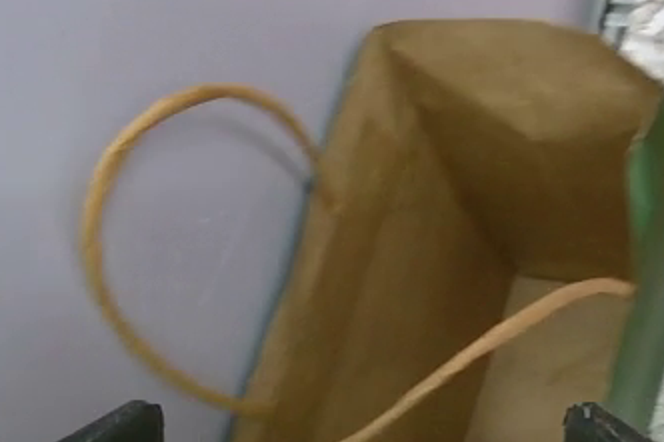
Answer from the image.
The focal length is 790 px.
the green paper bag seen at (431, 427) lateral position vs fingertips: 0.03 m right
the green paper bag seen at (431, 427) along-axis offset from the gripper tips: 0.15 m
